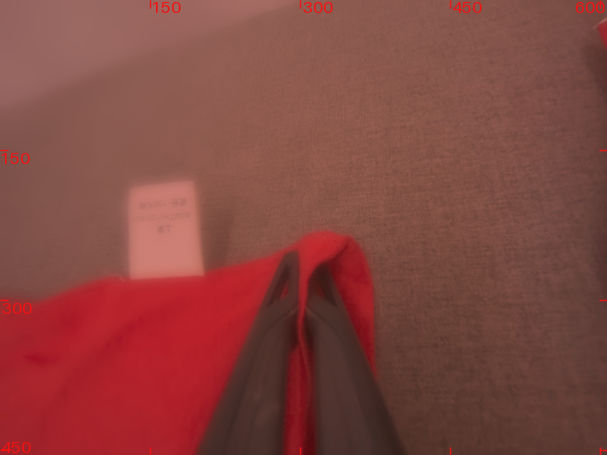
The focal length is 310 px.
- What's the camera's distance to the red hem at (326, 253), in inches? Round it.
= 4
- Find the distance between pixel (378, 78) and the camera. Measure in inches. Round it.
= 6
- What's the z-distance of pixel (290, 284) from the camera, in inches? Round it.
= 3
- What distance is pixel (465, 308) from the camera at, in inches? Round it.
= 3
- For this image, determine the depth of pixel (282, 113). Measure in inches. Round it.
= 6
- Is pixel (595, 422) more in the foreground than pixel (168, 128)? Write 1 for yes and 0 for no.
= 1
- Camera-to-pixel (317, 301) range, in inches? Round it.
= 3
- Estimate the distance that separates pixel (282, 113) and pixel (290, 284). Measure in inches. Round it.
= 4
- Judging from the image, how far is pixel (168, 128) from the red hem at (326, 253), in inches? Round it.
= 6
